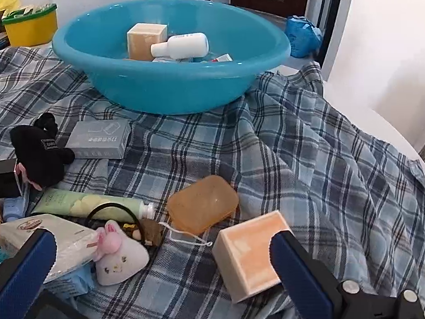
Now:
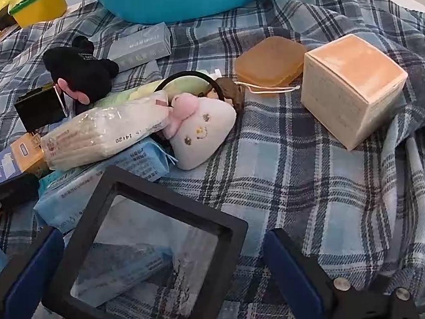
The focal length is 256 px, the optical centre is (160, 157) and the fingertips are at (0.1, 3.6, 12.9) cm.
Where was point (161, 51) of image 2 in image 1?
[115, 154]
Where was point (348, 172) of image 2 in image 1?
out of view
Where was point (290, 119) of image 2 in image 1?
[197, 263]
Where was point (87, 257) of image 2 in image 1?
out of view
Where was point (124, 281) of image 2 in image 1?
out of view
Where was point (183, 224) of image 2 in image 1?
out of view
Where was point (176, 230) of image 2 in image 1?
out of view
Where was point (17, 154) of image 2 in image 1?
out of view
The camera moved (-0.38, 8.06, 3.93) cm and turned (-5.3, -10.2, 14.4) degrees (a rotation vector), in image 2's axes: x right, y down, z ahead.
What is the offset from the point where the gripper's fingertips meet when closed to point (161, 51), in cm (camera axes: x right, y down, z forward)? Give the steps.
Same point in image 1: (115, 154)
Lens distortion: too large to triangulate
Depth by eye ≈ 23.0 cm
Right of the camera ≈ 0.1 cm
Down from the camera ≈ -10.1 cm
From the fingertips = (right, down, depth) − fingertips = (0.1, -10.1, 23.0) − (0.1, 3.6, 12.9) = (0.0, -13.7, 10.1) cm
Between the fingers? no
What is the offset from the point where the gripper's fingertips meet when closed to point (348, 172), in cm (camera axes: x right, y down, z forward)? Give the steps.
Same point in image 1: out of view, so can't triangulate
Depth by eye ≈ 11.3 cm
Right of the camera ≈ 10.4 cm
Down from the camera ≈ 0.8 cm
From the fingertips = (right, down, depth) − fingertips = (10.4, 0.8, 11.3) − (0.1, 3.6, 12.9) = (10.3, -2.8, -1.6) cm
Between the fingers? no
